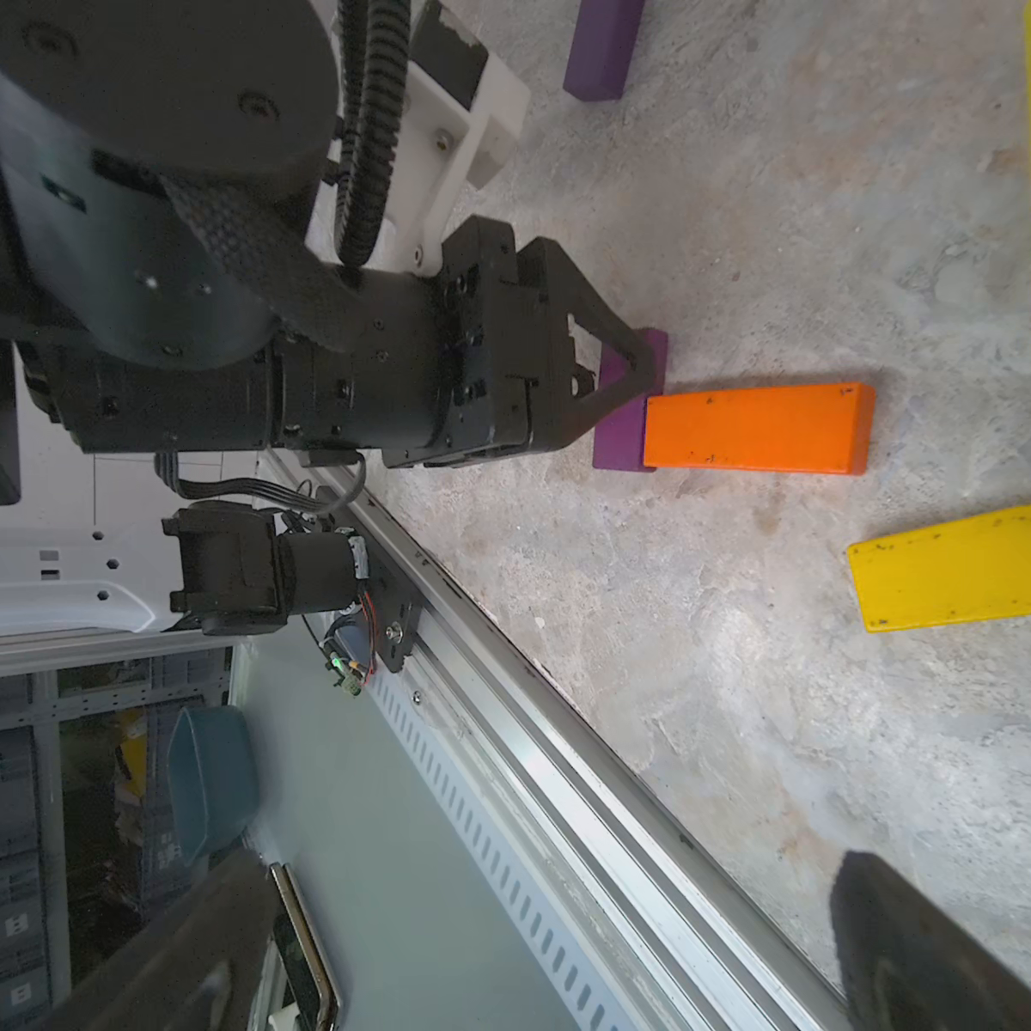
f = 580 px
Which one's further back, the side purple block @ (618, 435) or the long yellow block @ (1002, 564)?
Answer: The side purple block
